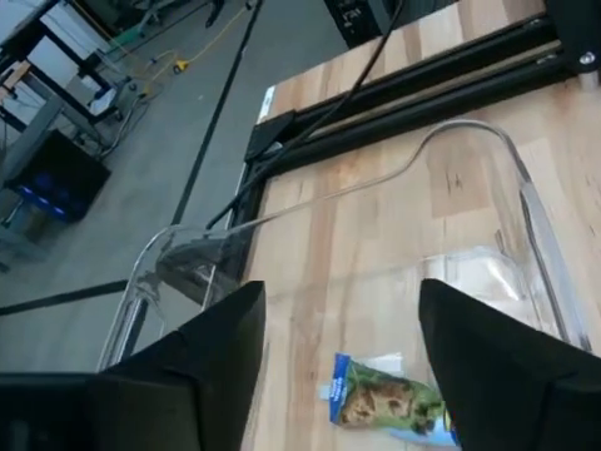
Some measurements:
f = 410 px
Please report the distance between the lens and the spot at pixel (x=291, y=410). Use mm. It's 281 millimetres away.
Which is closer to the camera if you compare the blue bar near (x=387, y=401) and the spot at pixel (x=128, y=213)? Should be the blue bar near (x=387, y=401).
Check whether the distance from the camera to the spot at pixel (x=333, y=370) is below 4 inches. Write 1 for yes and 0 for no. 0
